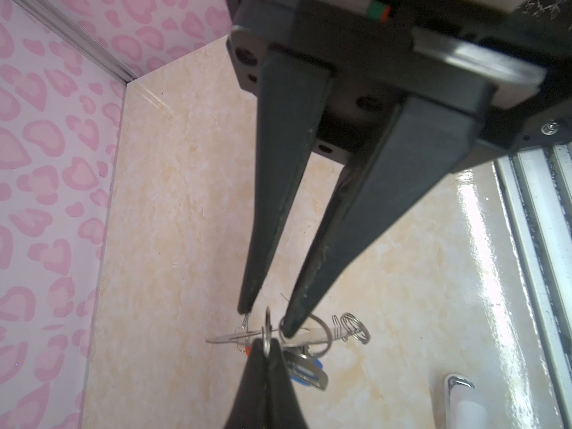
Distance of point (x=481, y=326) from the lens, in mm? 284 mm
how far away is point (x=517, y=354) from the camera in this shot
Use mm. 271 mm
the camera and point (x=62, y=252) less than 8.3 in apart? No
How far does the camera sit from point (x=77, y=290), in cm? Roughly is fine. 48 cm
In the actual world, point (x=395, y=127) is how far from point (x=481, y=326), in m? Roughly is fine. 0.32 m
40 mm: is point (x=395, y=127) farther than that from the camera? Yes
